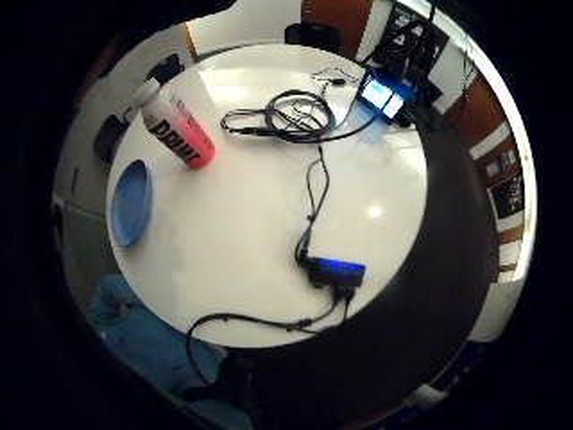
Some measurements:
Estimate the camera's range to the surface at (373, 180). Use mm. A rough figure will do. Answer in a sentence. The photo places the surface at (373, 180) at a depth of 233 mm.
please estimate depth for the surface at (237, 194)
Use mm. A rough figure will do. Answer in a sentence. The camera sees the surface at (237, 194) at a depth of 227 mm.
Along the viewing direction, how far away is the surface at (242, 199) (mm)? A rough figure will do. Answer in a sentence. The camera is separated from the surface at (242, 199) by 225 mm.
Measure the straight-line distance from the surface at (237, 194) to the surface at (242, 199). Use mm. A rough figure will do. Reply in plain English. Straight-line distance, the surface at (237, 194) to the surface at (242, 199): 15 mm.
How far is the surface at (179, 240) from where the picture was taken (mm)? A rough figure will do. Answer in a sentence. The surface at (179, 240) appears at a camera distance of 205 mm.
In this picture, how far from the camera is the surface at (332, 183) (mm)? A rough figure will do. Answer in a sentence. The distance between the lens and the surface at (332, 183) is 231 mm.
